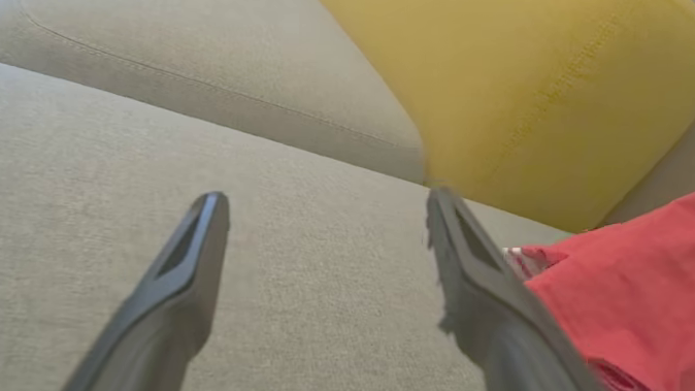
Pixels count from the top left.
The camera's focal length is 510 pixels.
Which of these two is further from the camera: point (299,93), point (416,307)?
It's point (299,93).
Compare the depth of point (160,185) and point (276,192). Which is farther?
My answer is point (276,192).
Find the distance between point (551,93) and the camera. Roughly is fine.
Looks like 65 centimetres.
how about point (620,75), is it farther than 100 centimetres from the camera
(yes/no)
no
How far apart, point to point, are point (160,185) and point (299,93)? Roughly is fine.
Roughly 34 centimetres.
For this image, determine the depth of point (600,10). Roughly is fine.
62 centimetres or so.
